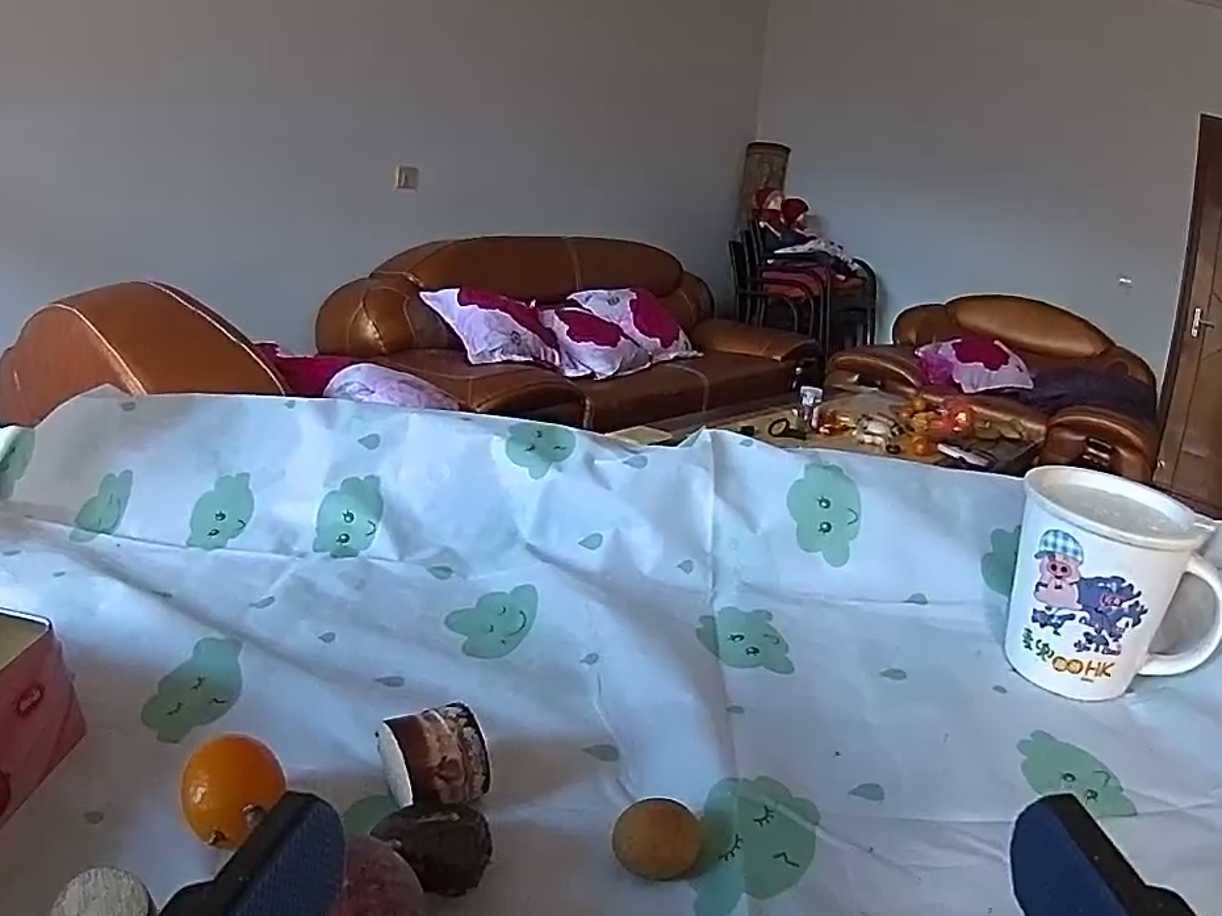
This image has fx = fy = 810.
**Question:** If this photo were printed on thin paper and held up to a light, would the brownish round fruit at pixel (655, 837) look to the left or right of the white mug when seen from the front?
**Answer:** Left

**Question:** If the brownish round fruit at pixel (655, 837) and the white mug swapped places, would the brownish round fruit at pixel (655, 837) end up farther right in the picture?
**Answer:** Yes

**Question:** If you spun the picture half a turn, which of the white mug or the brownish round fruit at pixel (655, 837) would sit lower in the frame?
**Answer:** The white mug

